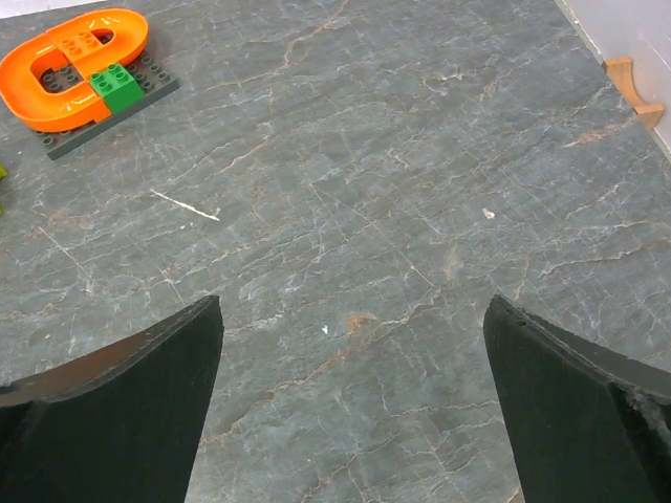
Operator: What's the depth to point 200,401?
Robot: 5.1 inches from the camera.
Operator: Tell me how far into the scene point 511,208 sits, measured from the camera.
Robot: Depth: 12.8 inches.
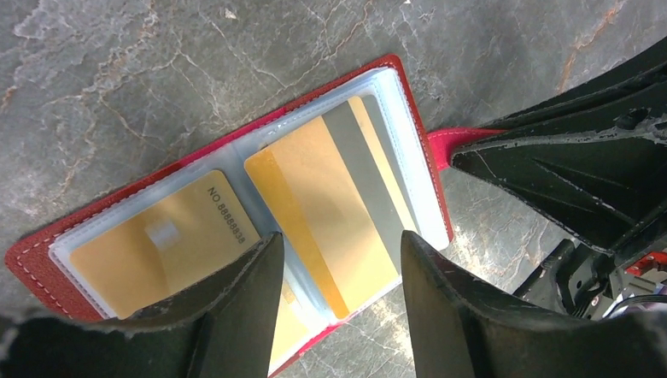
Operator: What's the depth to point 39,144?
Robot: 4.6 inches from the camera.
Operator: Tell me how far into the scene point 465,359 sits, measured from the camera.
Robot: Depth: 2.7 inches.
